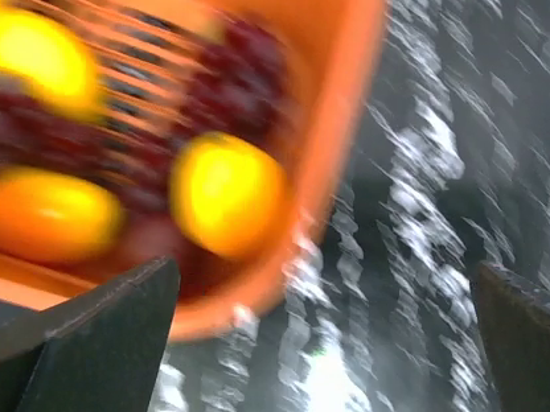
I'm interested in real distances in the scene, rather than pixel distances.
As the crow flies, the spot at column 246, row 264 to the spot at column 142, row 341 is 190 millimetres.
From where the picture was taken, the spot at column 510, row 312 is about 113 millimetres away.
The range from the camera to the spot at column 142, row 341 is 127 millimetres.
